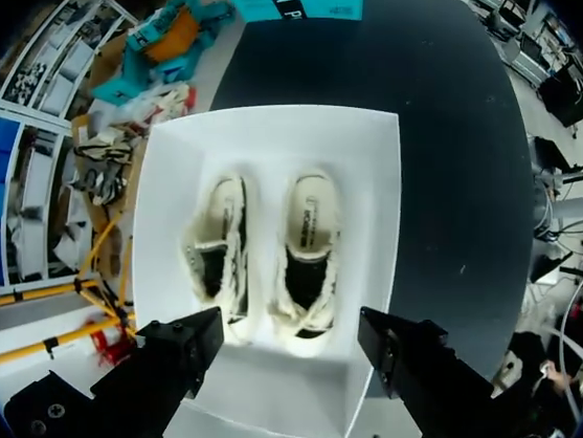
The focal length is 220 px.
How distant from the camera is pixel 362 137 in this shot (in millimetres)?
246

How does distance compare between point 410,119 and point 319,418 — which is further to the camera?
point 410,119

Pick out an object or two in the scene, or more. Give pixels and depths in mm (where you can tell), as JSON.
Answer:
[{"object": "laces", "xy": [228, 277]}, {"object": "insole", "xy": [310, 217], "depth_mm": 301}]

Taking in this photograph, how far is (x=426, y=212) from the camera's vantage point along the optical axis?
0.295 m

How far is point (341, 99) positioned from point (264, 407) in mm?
486

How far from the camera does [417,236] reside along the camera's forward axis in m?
0.296

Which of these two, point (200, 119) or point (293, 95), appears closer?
point (200, 119)

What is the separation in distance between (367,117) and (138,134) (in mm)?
1602

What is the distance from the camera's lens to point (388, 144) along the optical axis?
0.217 meters

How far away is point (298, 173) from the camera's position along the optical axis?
0.301m

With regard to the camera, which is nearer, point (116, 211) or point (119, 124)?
point (119, 124)

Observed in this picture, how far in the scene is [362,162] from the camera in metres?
0.313

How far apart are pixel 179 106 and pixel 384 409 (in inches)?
65.37

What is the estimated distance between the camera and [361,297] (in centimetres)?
30.0

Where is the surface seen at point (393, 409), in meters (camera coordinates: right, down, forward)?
(0.203, 0.367, 0.277)

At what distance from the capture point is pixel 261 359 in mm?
314

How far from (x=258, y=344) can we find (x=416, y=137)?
1.404 ft

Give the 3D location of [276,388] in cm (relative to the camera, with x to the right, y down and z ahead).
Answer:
(-2.2, 25.1, 26.0)
